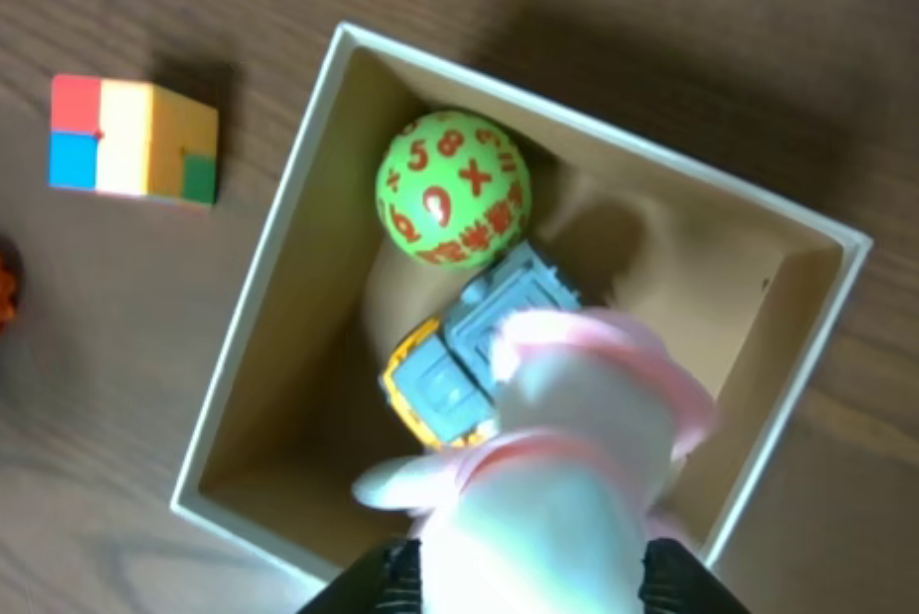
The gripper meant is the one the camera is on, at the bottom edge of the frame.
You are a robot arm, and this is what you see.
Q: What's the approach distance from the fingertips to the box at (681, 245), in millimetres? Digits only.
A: 221
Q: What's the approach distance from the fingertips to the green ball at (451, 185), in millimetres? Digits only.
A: 177
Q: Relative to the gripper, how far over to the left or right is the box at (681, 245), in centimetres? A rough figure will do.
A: 7 to the right
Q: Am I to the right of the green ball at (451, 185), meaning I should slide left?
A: Yes.
